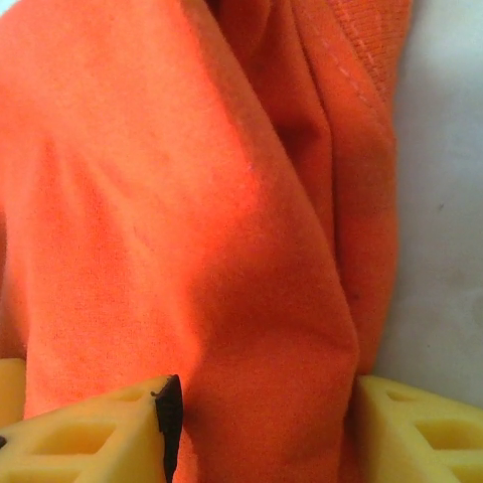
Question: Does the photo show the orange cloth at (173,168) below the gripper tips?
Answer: no

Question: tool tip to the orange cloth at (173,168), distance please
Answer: 56 millimetres

